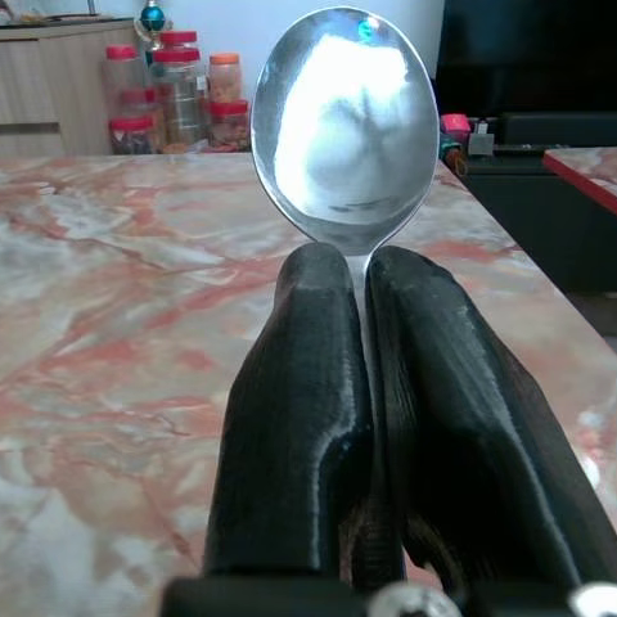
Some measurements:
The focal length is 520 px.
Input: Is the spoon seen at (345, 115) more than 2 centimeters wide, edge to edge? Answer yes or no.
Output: Yes.
